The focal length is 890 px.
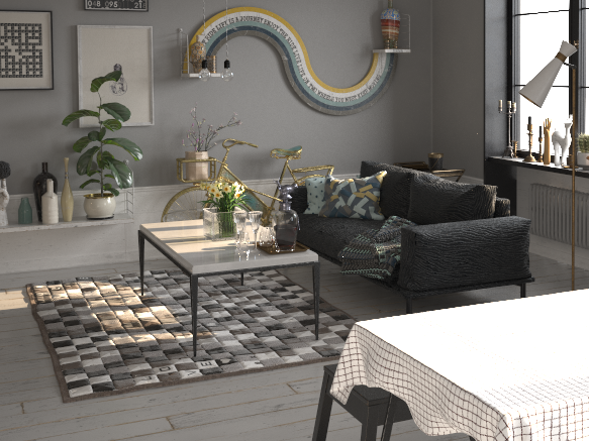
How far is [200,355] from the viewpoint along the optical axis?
4948 mm

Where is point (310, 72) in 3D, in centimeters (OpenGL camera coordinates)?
(14, 129, -773)

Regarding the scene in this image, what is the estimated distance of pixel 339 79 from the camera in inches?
310

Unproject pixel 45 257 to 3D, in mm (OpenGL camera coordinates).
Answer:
(-1917, -273, -7250)

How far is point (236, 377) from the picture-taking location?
15.3 ft

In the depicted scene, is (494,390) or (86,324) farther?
(86,324)

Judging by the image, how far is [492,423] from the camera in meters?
2.04

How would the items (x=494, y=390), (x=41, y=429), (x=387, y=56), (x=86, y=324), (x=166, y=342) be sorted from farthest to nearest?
(x=387, y=56) > (x=86, y=324) > (x=166, y=342) > (x=41, y=429) > (x=494, y=390)

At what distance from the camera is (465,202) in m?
5.75

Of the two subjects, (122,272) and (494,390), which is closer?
(494,390)

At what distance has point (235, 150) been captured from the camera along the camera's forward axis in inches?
301

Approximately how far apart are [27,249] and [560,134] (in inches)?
164

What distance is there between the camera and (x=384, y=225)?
6.02 metres

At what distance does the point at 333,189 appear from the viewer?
6895 millimetres

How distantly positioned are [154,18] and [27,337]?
2925 millimetres

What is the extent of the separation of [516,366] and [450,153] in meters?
5.84

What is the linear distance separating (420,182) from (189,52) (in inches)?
91.1

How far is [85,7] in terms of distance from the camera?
276 inches

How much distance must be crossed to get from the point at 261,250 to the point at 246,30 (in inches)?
114

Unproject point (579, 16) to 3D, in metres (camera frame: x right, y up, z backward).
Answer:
(2.12, 1.51, -6.40)

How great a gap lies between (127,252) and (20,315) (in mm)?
1596

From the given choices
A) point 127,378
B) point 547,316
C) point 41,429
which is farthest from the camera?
point 127,378
